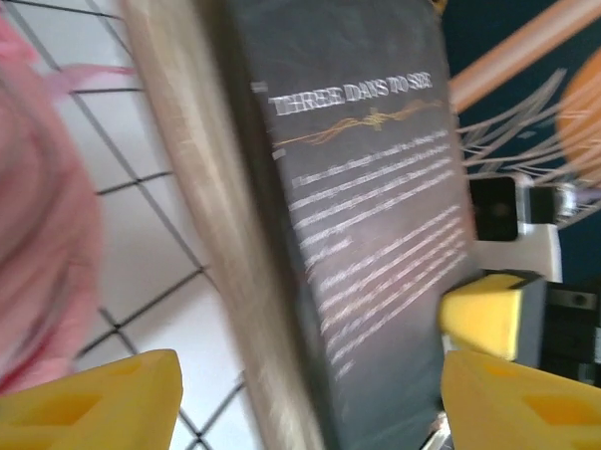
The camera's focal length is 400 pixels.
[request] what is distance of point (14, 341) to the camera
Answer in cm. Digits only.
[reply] 19.4
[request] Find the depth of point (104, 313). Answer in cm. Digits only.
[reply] 28.3
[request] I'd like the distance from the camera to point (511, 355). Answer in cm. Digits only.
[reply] 17.3
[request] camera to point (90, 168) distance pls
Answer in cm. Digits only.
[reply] 33.3
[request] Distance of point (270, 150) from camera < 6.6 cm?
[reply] No
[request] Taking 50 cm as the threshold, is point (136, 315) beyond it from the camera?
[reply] No
